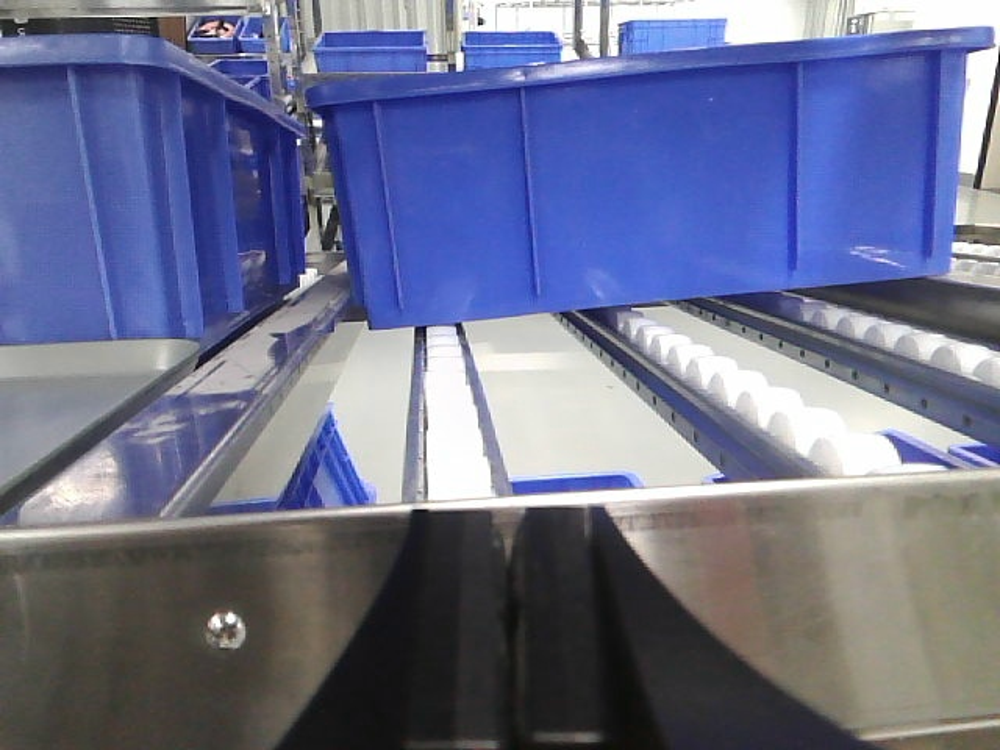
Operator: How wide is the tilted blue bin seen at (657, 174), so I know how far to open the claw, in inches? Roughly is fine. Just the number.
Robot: 7
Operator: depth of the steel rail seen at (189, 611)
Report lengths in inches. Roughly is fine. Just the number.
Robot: 7
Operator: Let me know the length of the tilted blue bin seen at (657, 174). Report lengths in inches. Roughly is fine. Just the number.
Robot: 17
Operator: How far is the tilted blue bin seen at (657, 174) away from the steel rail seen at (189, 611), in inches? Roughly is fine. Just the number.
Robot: 18
